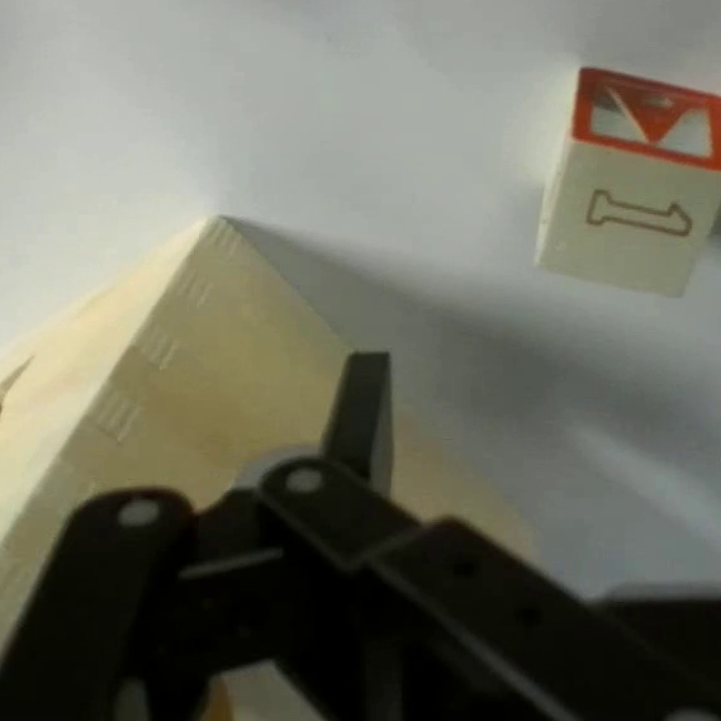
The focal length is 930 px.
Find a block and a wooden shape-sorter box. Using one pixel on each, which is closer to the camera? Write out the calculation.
Block: pixel (645, 161), depth ≈ 16.3 cm
Wooden shape-sorter box: pixel (172, 383), depth ≈ 18.9 cm
Comparison: 16.3 < 18.9
Closer to the camera: block
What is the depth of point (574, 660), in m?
0.078
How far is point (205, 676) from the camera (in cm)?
11.3
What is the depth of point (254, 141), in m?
0.209
